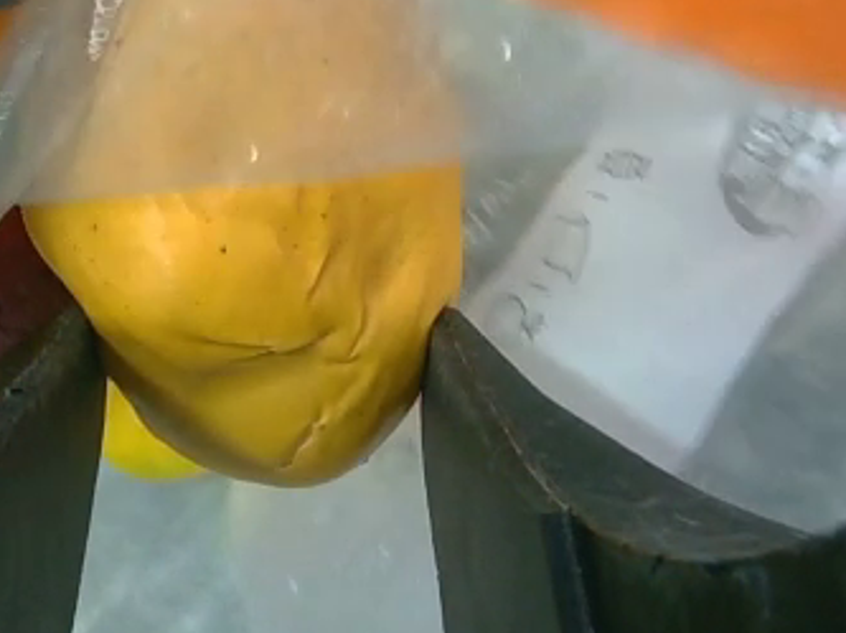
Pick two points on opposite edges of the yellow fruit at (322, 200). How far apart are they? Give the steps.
Actual size ≈ 5.5 cm
Edge pixels: (93, 95), (457, 262)
Size in pixels = √((457 - 93)² + (262 - 95)²) = 400 px
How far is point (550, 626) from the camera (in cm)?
6.4
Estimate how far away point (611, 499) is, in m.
0.078
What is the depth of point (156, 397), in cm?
13.4
